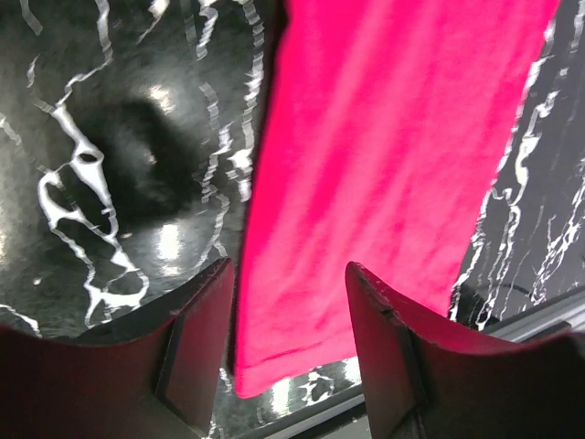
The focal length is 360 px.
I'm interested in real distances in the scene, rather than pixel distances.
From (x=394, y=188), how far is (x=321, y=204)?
0.179ft

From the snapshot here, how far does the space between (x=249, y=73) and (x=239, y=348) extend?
14.8 cm

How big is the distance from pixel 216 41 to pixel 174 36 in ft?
0.06

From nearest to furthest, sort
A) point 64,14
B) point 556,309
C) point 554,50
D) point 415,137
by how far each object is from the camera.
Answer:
point 64,14 < point 415,137 < point 554,50 < point 556,309

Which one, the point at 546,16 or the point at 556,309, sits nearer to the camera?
the point at 546,16

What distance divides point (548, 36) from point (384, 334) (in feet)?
0.94

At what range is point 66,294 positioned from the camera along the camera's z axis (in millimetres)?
156

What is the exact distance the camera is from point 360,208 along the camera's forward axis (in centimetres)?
21.8

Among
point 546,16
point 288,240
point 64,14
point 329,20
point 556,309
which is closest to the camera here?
point 64,14

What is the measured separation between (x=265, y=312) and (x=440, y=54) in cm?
18.3

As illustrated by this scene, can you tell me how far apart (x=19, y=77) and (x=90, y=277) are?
3.29 inches

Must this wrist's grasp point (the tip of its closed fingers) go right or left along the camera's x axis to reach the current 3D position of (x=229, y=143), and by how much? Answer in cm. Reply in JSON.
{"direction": "left", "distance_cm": 2.8}

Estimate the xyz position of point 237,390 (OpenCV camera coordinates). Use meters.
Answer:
(-0.034, 0.101, 0.214)

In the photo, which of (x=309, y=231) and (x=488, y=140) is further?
(x=488, y=140)

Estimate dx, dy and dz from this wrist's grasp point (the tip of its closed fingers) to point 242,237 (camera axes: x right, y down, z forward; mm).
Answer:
(-26, -12, 42)

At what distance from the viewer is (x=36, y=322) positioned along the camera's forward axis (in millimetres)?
154

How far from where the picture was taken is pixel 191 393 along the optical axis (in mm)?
91

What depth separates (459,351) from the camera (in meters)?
0.05

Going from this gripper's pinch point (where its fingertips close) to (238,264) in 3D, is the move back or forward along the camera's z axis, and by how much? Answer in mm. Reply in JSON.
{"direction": "forward", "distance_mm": 47}

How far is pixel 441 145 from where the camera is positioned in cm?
23.8

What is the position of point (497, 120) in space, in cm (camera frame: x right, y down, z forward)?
(14.7, -7.4, 25.5)

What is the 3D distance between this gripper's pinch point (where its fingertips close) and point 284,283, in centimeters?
6.3

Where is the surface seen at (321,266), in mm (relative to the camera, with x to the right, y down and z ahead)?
(17, 27, 218)

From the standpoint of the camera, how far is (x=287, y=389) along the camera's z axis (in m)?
0.26

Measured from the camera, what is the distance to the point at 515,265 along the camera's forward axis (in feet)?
1.21

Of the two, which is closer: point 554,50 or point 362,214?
point 362,214

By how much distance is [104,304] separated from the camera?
6.56 inches
